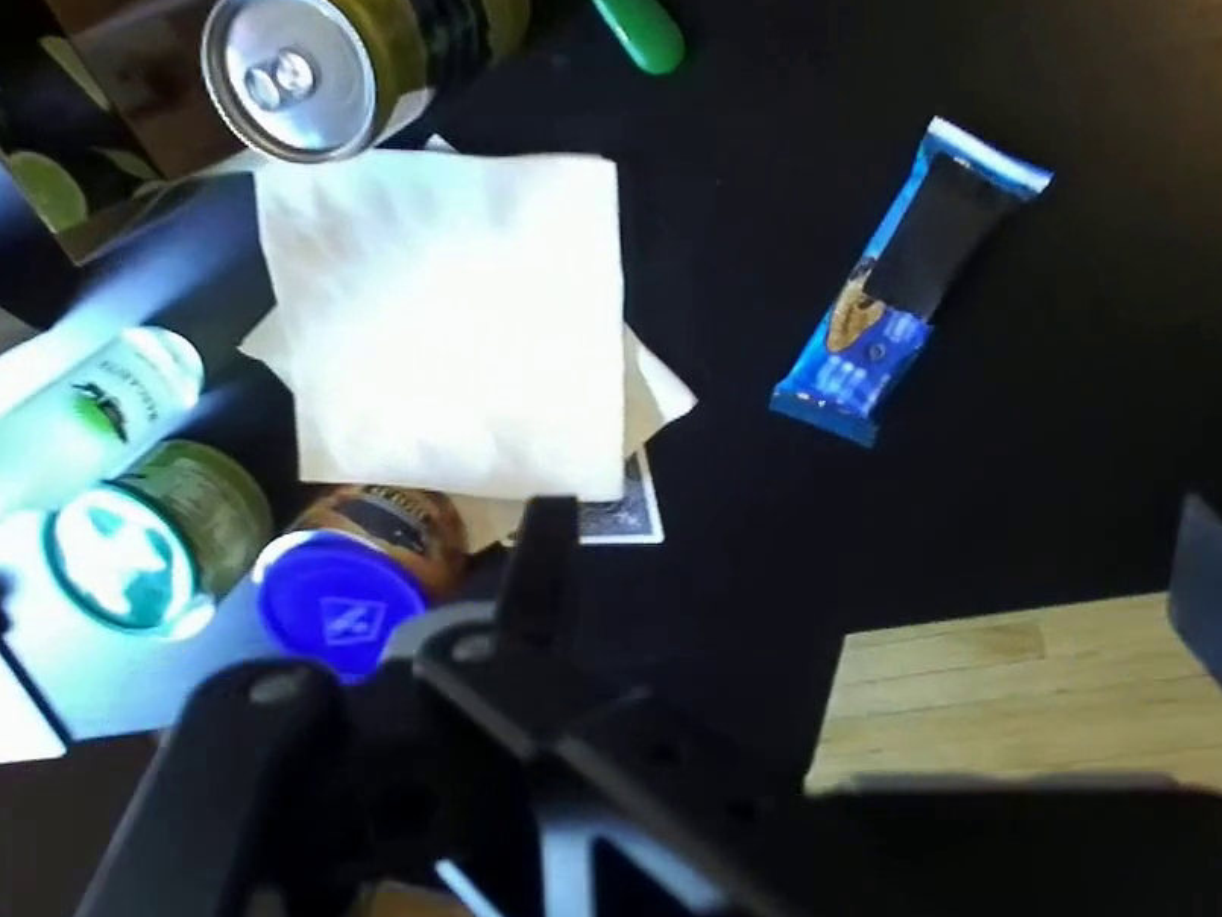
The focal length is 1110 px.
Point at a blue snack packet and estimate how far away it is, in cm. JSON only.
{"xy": [905, 281], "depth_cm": 46.2}
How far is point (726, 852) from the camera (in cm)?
8.1
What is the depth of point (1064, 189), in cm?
44.1
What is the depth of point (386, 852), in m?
0.11
